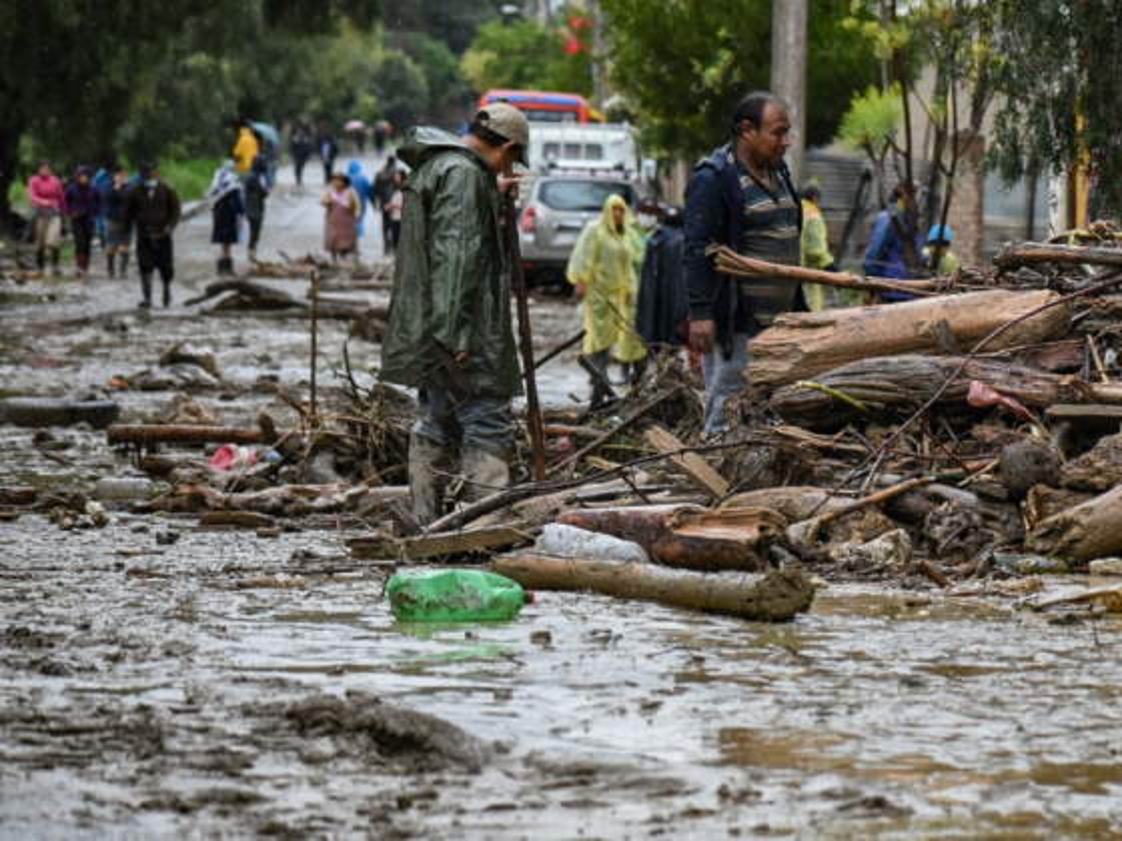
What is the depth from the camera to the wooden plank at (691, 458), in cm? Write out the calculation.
Edges: (648, 428), (726, 495)
Actual size across the view ≈ 41.4 cm
Apparent size = √((726 - 648)² + (495 - 428)²) = 103 px
Focal length ≈ 3940 px
Depth = focal length × actual size / apparent size = 3940 × 41.4 / 103 = 1583.7 cm
